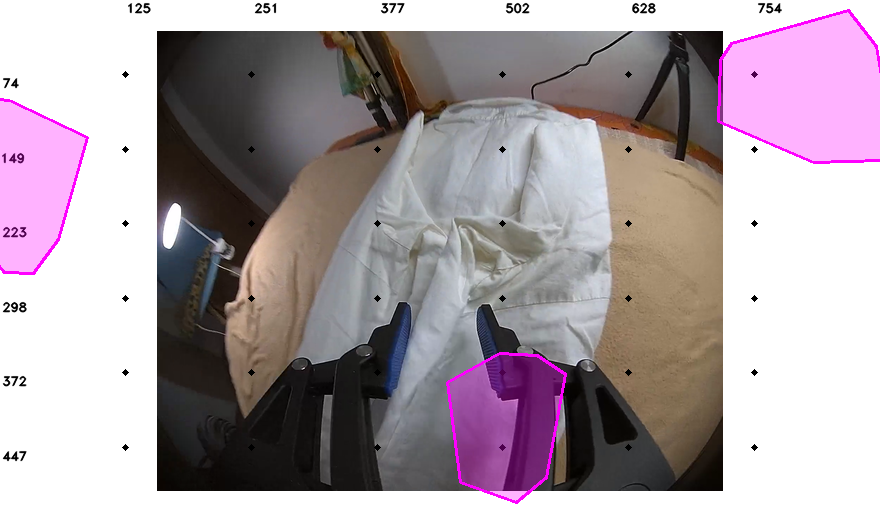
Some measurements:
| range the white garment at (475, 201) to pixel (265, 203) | 171.5 centimeters |
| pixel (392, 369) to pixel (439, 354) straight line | 4.8 centimeters |
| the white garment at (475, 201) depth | 17.5 centimeters |
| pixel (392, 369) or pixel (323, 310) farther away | pixel (323, 310) |
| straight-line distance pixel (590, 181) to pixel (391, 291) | 18.3 centimeters |
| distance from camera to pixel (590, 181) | 14.5 centimeters |
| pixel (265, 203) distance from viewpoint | 120.4 centimeters |
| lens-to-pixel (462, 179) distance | 19.7 centimeters |
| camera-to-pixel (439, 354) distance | 11.2 centimeters |
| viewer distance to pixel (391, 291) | 15.3 centimeters |
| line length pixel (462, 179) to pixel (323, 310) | 17.5 centimeters |
